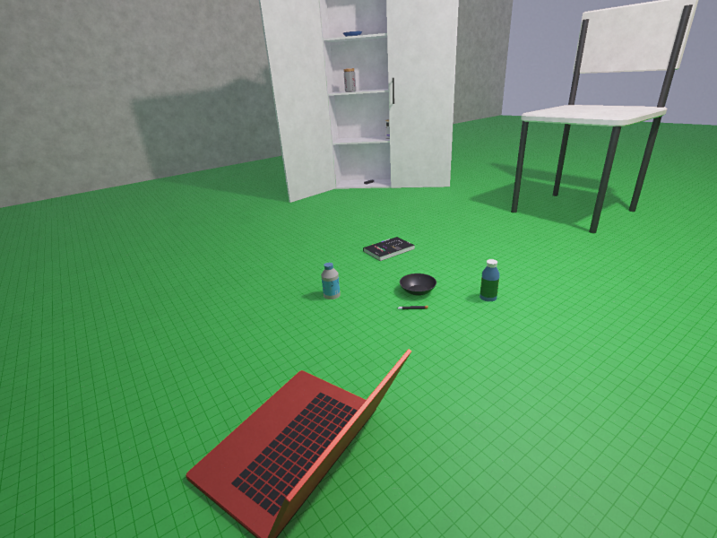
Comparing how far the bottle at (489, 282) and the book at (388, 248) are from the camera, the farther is the book.
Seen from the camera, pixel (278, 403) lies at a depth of 877mm.
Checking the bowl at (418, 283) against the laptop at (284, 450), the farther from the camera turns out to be the bowl.
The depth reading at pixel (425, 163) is 2343mm.
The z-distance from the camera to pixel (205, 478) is 722mm.
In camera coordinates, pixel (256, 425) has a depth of 824mm.
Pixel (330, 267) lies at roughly 1249mm from the camera.
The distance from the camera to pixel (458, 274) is 1383mm.
